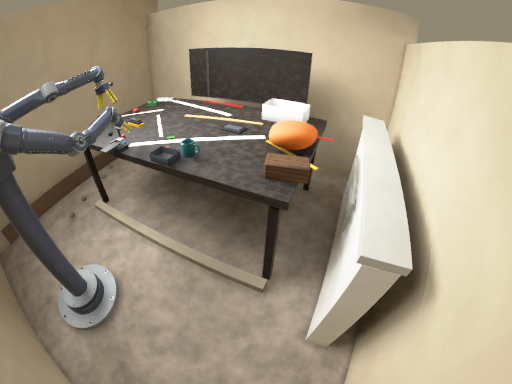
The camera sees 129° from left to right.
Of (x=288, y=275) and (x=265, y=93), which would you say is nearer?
(x=288, y=275)

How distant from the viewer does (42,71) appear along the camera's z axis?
1345 millimetres

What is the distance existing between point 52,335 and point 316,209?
8.046 ft

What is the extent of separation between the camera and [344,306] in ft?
2.522

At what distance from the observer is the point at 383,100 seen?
1913 millimetres

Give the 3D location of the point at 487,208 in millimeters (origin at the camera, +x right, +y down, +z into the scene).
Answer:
(643, 46, 396)

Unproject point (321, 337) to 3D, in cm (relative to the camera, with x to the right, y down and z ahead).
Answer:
(35.5, 78.9, 102.5)

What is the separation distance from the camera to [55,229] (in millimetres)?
1659

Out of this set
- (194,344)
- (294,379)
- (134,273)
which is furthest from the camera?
(134,273)

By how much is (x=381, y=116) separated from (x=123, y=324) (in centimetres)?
284.3

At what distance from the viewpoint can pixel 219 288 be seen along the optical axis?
1414 mm

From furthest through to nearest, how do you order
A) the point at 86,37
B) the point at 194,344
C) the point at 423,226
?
the point at 86,37, the point at 194,344, the point at 423,226

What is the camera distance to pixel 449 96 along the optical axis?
70.9 centimetres

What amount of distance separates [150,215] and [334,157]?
2.062 meters

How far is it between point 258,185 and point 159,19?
2895 millimetres

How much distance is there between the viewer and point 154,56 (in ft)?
8.636

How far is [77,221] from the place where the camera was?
177.9 centimetres

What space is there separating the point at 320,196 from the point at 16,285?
122.25 inches

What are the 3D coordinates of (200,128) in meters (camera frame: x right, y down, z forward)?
(-0.411, -0.470, 1.608)

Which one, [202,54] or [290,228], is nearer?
[290,228]

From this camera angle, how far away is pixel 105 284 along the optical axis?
4.201 ft

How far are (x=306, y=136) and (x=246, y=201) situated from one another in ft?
3.372

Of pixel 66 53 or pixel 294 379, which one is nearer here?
pixel 294 379
